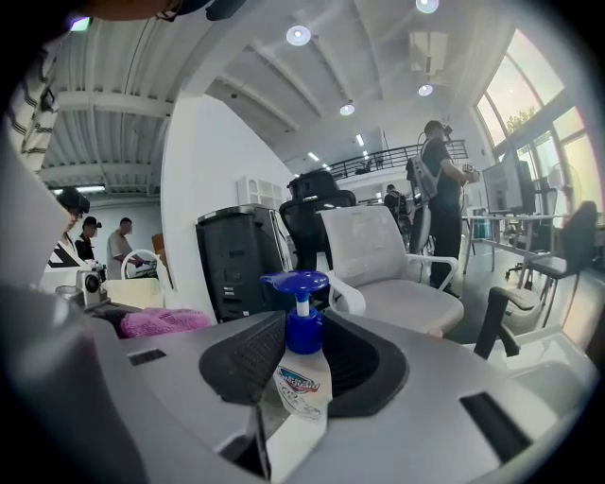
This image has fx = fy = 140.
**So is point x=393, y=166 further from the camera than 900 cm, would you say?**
No.

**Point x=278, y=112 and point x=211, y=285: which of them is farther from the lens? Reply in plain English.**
Point x=278, y=112 sits farther back.

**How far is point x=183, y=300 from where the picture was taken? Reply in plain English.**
Maybe 85.0 cm.

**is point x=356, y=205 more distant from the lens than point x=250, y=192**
No.

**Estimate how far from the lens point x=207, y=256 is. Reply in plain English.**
Around 105.0 cm.

